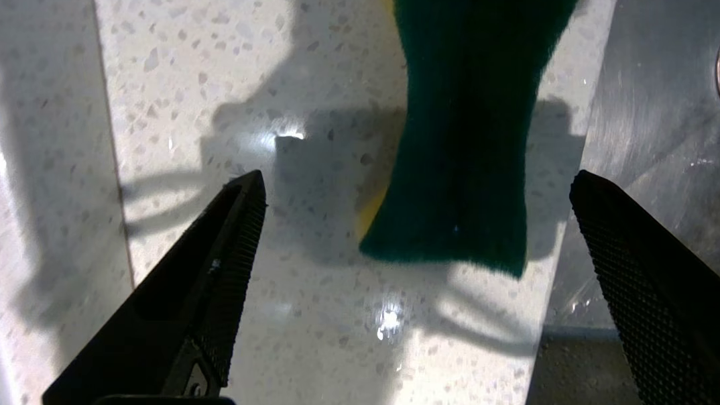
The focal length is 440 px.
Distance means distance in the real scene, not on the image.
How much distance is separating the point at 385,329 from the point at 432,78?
0.094 m

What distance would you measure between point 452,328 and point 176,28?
0.140 metres

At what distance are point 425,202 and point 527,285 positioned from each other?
0.175 feet

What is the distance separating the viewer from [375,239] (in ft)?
0.489

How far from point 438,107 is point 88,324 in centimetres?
12.9

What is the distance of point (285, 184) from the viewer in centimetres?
15.1

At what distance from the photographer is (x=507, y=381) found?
17.2 centimetres

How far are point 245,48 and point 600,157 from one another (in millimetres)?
328

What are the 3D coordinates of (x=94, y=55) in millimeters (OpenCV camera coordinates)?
(-80, -45, 137)

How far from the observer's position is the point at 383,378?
0.174 meters

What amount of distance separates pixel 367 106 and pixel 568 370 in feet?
1.205

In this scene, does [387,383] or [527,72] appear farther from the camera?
[387,383]

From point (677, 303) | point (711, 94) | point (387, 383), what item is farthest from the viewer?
point (711, 94)

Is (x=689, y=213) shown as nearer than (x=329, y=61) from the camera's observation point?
No

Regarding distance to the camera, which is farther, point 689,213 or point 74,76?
point 689,213

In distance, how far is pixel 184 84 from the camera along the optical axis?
14.2 centimetres

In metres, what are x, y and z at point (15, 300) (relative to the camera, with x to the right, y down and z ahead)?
(-0.092, 0.026, 0.121)

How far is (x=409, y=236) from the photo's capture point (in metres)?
0.147

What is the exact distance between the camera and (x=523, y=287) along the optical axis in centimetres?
15.8

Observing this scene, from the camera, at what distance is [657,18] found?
32.7 cm

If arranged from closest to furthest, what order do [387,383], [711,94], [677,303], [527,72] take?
[677,303] → [527,72] → [387,383] → [711,94]

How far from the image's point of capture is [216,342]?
0.089 m

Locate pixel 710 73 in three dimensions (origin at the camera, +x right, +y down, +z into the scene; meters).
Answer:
(0.284, -0.105, 0.337)
